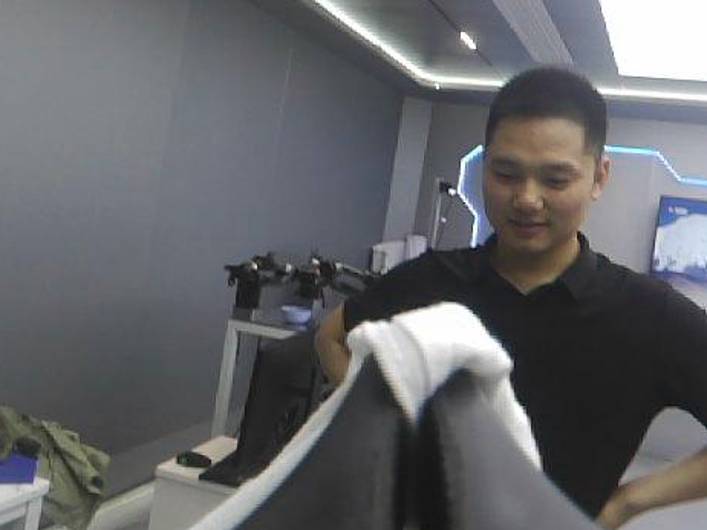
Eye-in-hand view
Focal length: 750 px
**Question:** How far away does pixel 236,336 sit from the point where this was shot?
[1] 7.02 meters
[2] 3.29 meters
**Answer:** 2

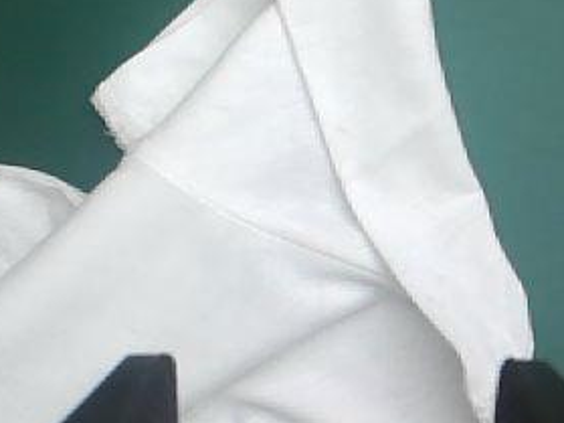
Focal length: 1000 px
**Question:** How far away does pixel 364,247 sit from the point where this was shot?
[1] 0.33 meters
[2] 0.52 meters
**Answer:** 1

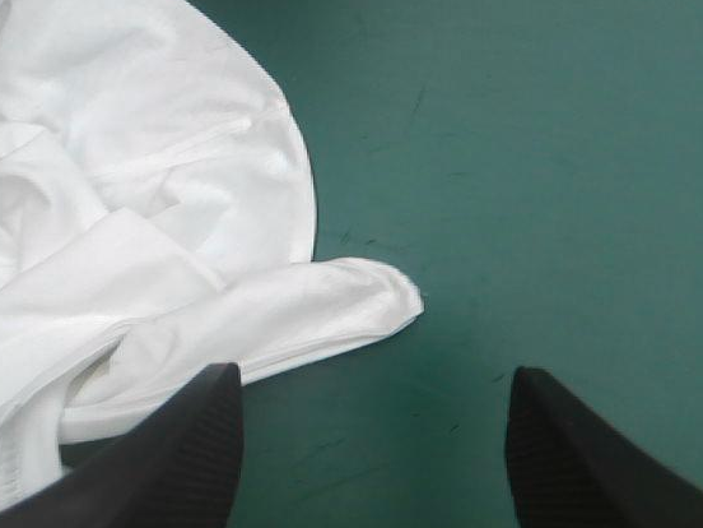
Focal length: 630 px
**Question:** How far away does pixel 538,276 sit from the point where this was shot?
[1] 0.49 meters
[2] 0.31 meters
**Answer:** 2

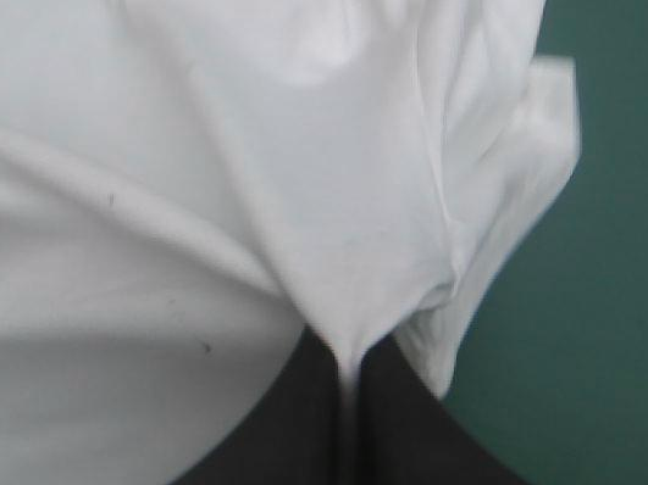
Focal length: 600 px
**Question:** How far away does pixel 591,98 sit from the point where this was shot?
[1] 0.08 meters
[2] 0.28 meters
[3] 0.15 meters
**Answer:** 2

